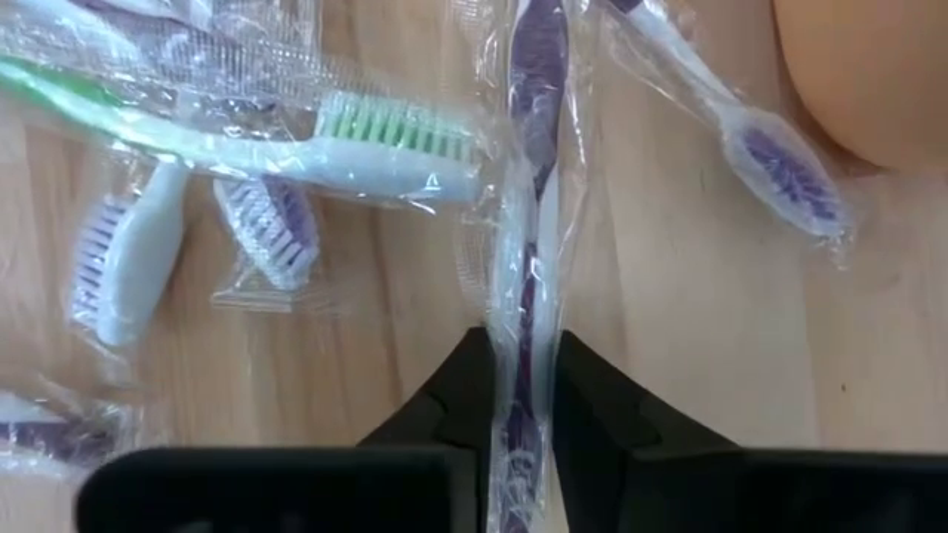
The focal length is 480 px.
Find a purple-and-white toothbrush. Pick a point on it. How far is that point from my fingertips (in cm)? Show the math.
Where the fingertips would meet: at (520, 350), depth: about 10.9 cm
Purple-and-white toothbrush: at (525, 280), depth: about 10.2 cm
Ahead = object depth - fingertip depth = 10.2 - 10.9 = -0.7 cm
Right of the fingertips: about 0.0 cm
Down from the fingertips: about -1.6 cm
Distance = sqrt(ahead^2 + right^2 + down^2) = sqrt((-0.7)^2 + 0.0^2 + (-1.6)^2) = 1.7 cm
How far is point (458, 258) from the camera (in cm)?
10.3
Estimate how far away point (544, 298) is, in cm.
10.2
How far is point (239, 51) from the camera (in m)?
0.094
